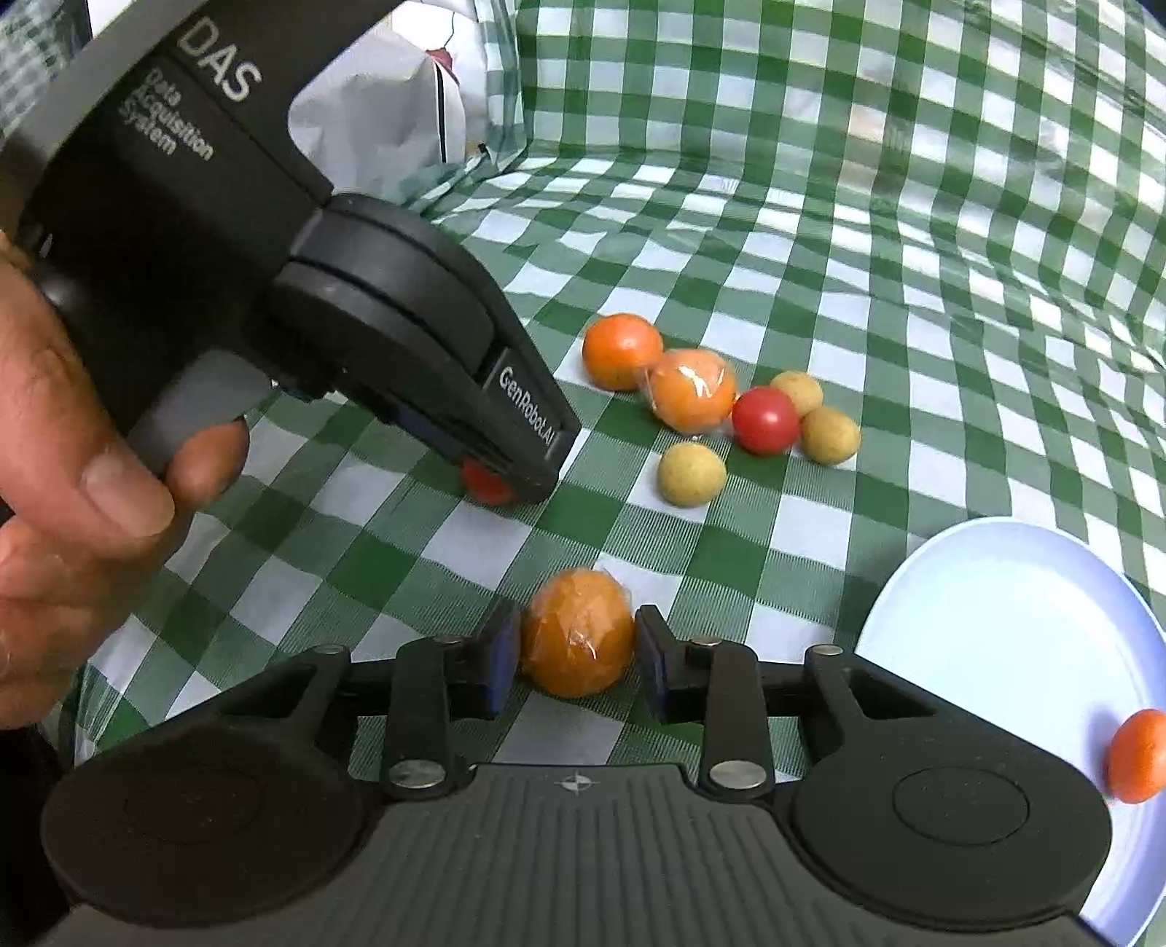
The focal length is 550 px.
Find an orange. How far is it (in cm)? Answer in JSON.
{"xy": [621, 343], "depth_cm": 24.3}
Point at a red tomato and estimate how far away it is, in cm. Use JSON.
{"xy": [767, 429], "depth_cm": 22.9}
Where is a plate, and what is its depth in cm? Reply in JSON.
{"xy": [1002, 616], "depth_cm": 16.9}
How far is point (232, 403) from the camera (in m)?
0.096
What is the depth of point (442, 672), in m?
0.083
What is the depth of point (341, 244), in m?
0.072
